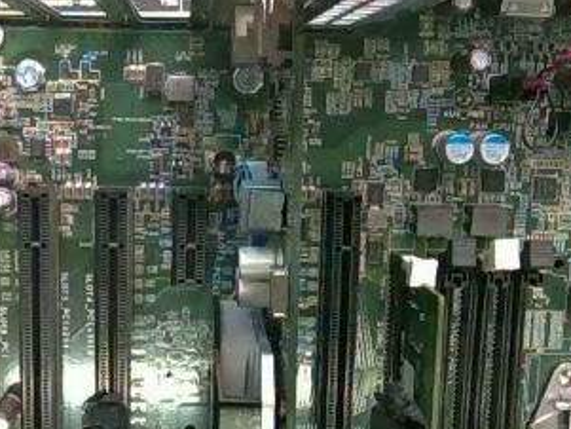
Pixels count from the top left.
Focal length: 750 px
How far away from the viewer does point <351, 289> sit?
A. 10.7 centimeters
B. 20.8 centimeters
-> B.
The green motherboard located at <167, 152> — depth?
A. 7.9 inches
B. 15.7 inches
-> A.
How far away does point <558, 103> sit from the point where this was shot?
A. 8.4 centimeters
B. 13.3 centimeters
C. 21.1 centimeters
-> C.
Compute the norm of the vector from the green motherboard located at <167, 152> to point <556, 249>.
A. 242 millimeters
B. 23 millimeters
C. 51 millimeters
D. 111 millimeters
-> D.
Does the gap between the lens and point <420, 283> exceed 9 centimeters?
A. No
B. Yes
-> B.
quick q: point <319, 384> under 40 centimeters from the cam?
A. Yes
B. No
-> A.
